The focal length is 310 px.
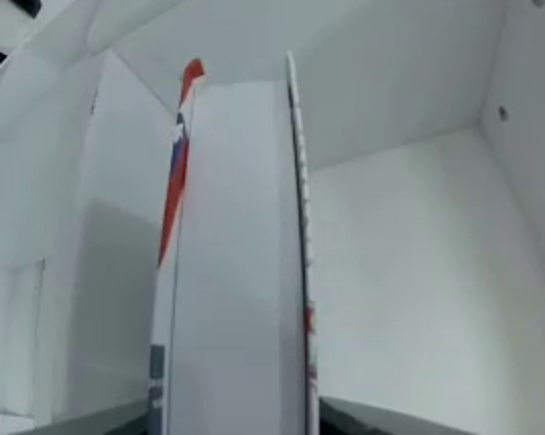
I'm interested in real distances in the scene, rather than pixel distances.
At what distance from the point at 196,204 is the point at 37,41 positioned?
1.753 ft

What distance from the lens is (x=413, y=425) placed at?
2.78 inches

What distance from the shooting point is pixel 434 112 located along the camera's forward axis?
0.303 metres

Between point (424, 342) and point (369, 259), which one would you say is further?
point (369, 259)

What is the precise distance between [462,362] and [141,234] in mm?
284

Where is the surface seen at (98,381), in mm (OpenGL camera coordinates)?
(-80, -75, -116)

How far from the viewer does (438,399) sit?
0.228 m

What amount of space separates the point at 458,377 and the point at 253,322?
0.253 metres

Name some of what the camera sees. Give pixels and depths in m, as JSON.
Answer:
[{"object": "book", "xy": [234, 342], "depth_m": 0.079}]

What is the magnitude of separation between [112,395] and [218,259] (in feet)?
0.323

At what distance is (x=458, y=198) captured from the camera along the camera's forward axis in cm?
29.8

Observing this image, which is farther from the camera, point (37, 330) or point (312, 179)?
point (37, 330)

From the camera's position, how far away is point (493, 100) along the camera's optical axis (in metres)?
0.273

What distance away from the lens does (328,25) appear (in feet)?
0.697

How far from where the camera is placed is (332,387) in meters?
0.261

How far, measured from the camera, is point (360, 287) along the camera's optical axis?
29.5 cm

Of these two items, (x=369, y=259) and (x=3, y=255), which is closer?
(x=369, y=259)

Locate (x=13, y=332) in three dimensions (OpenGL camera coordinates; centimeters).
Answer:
(-49.0, -20.9, -44.1)
